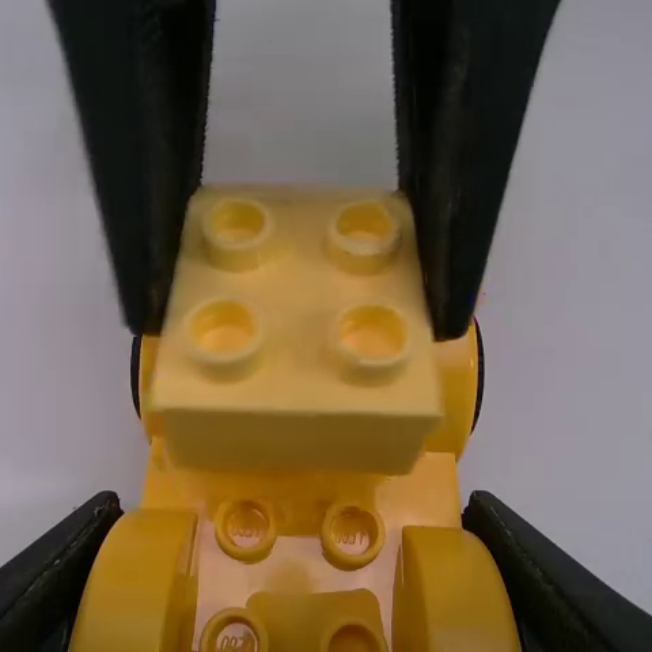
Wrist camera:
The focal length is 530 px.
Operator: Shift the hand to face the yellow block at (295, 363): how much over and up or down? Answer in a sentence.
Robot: For a straight-on approach to the yellow block at (295, 363), shift the end effector 0.001 m right and 0.041 m up.
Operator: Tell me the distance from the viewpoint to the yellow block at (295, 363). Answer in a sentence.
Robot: Looking through the camera, the yellow block at (295, 363) is about 0.063 m away.
